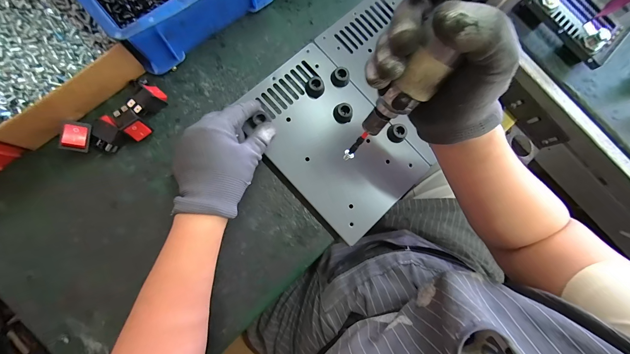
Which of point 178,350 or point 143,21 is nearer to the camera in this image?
point 178,350

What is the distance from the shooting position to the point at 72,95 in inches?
11.71

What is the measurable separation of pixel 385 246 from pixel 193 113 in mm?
337

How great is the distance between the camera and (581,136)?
1.346 feet

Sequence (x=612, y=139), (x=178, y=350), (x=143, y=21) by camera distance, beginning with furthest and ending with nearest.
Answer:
(x=612, y=139) > (x=143, y=21) > (x=178, y=350)

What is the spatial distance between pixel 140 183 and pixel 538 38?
2.010ft

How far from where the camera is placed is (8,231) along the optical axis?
0.297m

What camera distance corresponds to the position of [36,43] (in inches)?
11.98

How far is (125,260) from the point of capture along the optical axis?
0.309 metres

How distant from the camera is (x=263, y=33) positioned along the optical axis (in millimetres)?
364

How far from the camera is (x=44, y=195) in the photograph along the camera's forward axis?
1.012 ft

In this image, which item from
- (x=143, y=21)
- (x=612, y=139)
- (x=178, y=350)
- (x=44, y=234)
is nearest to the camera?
(x=178, y=350)

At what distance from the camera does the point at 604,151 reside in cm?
40.3

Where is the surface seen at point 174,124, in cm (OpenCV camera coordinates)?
(-17.7, -6.7, 33.5)

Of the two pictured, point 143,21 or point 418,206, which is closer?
point 143,21

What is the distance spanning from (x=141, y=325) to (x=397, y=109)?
0.920ft

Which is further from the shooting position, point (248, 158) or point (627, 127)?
point (627, 127)

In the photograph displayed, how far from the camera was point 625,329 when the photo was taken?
0.189 m

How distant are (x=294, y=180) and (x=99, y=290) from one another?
0.253m

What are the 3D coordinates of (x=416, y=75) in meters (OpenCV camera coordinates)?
(0.071, -0.071, 0.185)

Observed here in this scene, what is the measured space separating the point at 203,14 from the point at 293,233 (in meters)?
0.280

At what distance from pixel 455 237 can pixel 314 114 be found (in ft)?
1.113

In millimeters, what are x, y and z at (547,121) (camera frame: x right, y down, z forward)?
(380, -91, 433)
